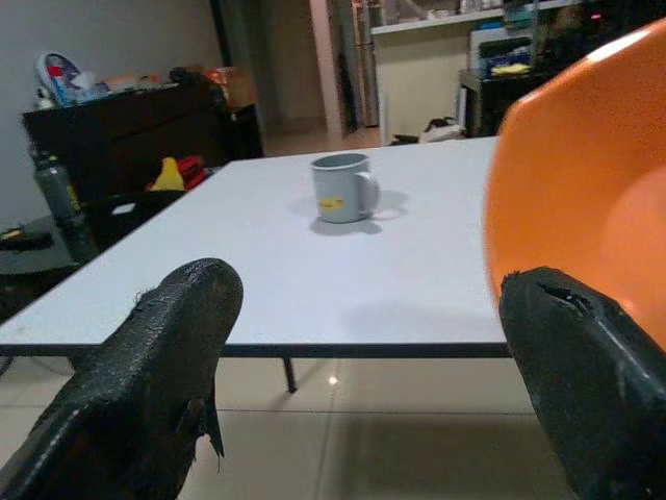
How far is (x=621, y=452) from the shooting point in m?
0.062

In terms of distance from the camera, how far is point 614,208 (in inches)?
7.55

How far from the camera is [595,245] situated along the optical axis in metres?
0.191

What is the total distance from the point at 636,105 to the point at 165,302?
0.196m

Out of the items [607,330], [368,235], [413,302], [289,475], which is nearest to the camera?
[607,330]

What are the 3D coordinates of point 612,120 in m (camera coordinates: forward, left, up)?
(0.179, -0.117, 0.056)

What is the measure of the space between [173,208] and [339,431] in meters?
0.681

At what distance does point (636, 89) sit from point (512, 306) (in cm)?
13.6

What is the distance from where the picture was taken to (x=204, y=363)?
80 mm

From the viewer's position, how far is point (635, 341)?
6.4cm

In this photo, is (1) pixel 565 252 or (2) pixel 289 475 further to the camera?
(2) pixel 289 475

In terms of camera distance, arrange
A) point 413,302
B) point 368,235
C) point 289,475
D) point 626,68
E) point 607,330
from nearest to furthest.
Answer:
point 607,330
point 626,68
point 413,302
point 368,235
point 289,475

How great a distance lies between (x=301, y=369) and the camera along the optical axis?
1302 mm

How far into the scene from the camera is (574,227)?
0.630 ft

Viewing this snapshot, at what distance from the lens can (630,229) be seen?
0.188 metres

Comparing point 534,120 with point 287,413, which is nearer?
point 534,120

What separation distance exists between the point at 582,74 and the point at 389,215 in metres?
0.396

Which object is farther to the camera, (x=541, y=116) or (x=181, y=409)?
(x=541, y=116)

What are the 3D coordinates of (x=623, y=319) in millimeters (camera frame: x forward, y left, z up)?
(69, -47, -11)

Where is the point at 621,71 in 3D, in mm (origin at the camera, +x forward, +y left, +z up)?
(166, -113, 72)

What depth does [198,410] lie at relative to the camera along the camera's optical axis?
7.4cm

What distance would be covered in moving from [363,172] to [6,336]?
418 mm

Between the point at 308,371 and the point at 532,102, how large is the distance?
1205 millimetres
